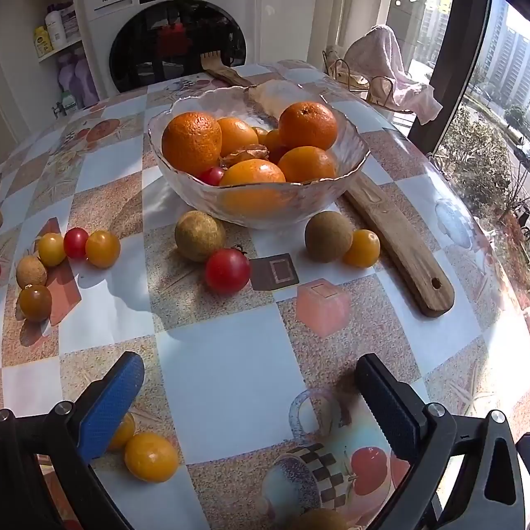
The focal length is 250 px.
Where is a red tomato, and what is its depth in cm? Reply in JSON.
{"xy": [228, 266], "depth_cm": 11.6}
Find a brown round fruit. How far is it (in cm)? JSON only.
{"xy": [329, 237], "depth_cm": 11.9}
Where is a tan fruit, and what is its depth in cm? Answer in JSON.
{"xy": [31, 272], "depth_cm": 11.4}
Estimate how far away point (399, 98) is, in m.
0.408
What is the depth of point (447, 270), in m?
0.129
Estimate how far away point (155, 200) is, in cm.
15.9
